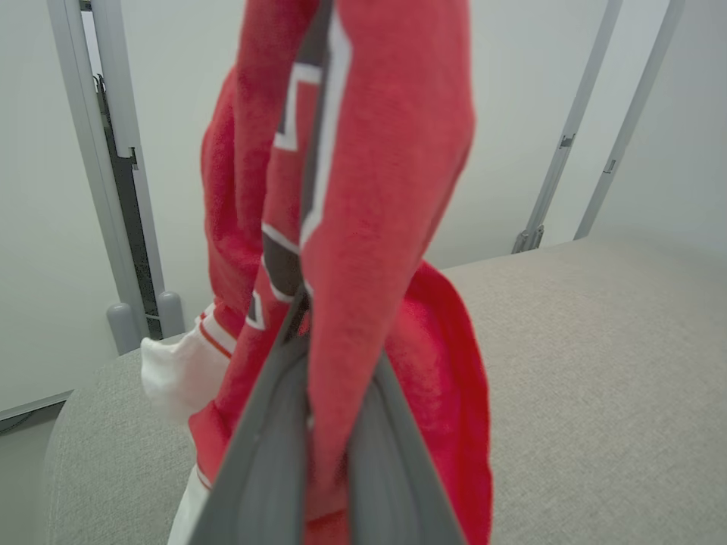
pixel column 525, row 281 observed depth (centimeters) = 57
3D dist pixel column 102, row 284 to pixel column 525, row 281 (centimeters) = 67
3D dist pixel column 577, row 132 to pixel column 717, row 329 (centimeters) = 70
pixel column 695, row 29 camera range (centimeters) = 77
